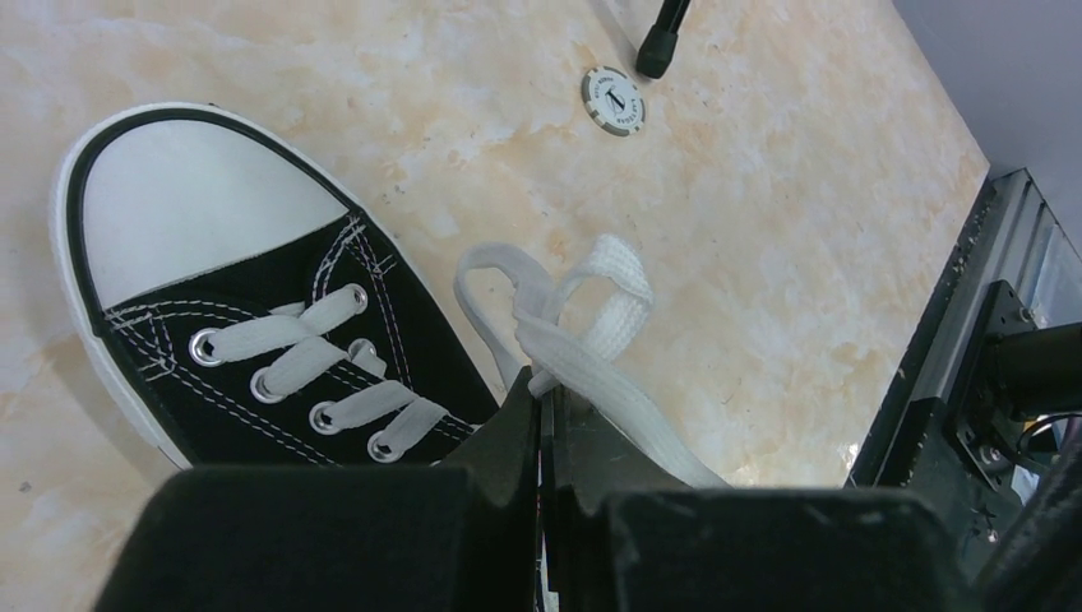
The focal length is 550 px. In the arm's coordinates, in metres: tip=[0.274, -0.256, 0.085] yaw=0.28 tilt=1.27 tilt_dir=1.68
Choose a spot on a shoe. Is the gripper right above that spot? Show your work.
Shoe: pixel (276, 351)
Going straight down, the gripper lands at: (457, 416)
Offset right in the image: about -0.066 m
Offset up in the image: about 0.005 m
Image right, in the arm's axes = (cos(yaw), sin(yaw)) = (cos(0.28), sin(0.28)) = (0.961, 0.276)
Image up, in the arm's axes = (-sin(yaw), cos(yaw)) = (-0.276, 0.961)
Move = offset right * image right + offset up * image up = -0.066 * (0.961, 0.276) + 0.005 * (-0.276, 0.961) = (-0.065, -0.013) m
Target = tip + move = (0.274, -0.256) + (-0.065, -0.013) = (0.209, -0.269) m
Distance to move = sqrt((-0.065)^2 + (-0.013)^2) = 0.066 m
Lined up (within 0.02 m)? 0.066 >= 0.02, so no
